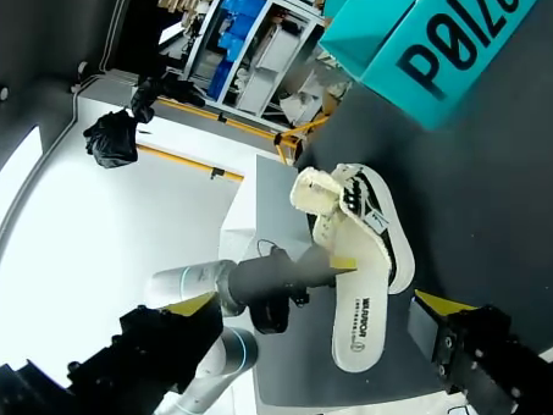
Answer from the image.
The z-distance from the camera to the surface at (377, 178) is 40.9 cm.
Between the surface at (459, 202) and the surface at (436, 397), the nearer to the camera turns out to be the surface at (459, 202).
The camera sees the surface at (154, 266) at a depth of 162.2 cm.
